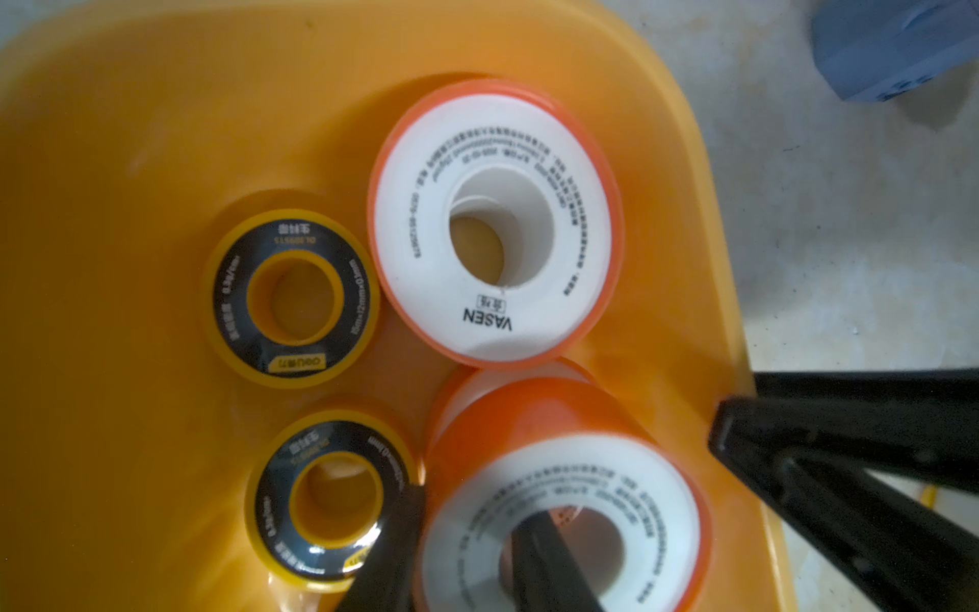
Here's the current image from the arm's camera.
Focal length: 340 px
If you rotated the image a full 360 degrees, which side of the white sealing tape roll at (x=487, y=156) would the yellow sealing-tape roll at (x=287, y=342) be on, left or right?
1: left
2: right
1
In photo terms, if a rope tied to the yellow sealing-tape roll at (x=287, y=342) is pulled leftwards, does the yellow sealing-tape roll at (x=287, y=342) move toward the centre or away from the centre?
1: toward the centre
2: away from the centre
2
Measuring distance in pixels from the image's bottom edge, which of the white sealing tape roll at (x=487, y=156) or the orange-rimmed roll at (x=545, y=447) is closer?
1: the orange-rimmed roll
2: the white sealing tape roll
1
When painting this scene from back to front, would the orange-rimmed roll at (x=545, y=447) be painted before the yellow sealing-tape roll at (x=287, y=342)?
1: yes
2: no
2
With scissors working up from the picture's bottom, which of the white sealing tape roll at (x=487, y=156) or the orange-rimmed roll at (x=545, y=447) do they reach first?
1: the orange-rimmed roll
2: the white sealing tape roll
1
